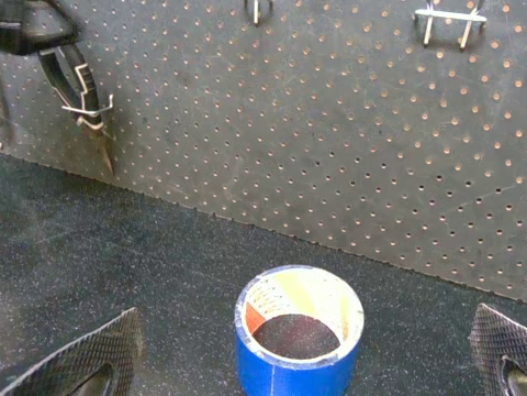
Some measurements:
* **the tape roll at (295,329) side relative to gripper (left/right):** left
* **fingertips to the tape roll at (295,329) along approach axis (inches):** 5
* **the tape roll at (295,329) up/down offset (gripper frame) (inches):** down by 6
